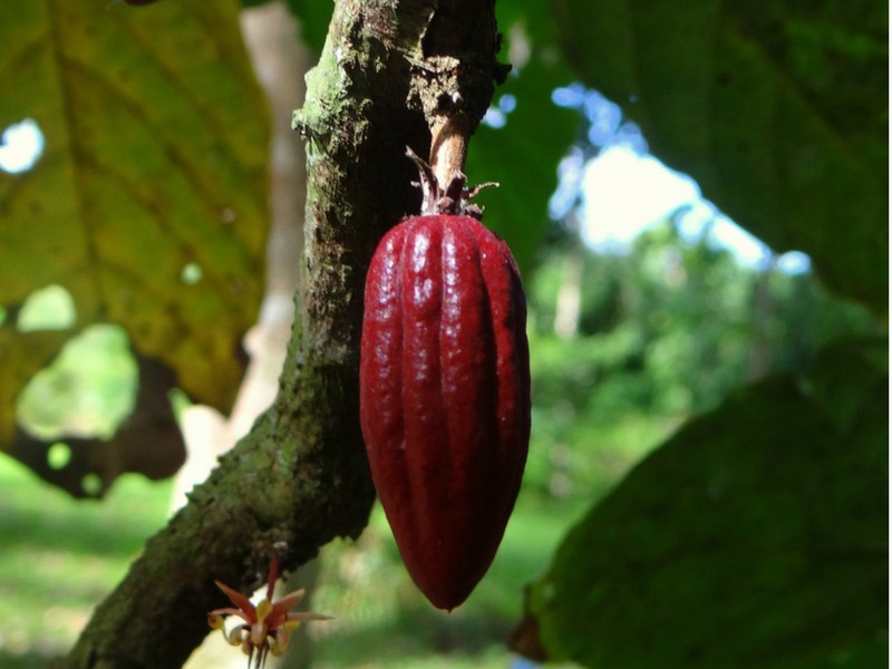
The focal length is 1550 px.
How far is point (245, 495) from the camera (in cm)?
33.1
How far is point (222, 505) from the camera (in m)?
0.334
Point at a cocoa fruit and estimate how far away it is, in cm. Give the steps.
Location: (446, 394)
Edge pixels: (423, 173), (449, 608)
Apparent span = √((449 - 423)² + (608 - 173)²) = 436 px
Actual span ≈ 7.7 cm
Distance = focal length × actual span / apparent span = 1550 × 7.7 / 436 = 27.4 cm
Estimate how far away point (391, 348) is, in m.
0.275
